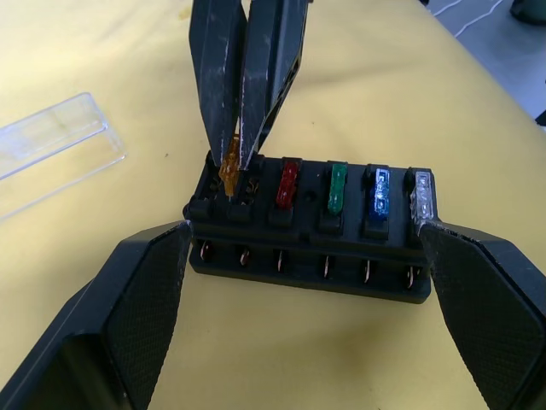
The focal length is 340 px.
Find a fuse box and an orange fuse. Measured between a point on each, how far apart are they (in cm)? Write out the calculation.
Fuse box: at (310, 225), depth ~ 11.8 cm
Orange fuse: at (229, 172), depth ~ 11.3 cm
Difference across the image ~ 3.3 cm
Depth difference = 11.8 - 11.3 = 0.5 cm
Total distance = sqrt(difference across the image**2 + depth difference**2) = sqrt(3.3**2 + 0.5**2) = 3.3 cm
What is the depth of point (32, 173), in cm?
17.9
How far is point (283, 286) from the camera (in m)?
0.138
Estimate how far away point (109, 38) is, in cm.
25.4
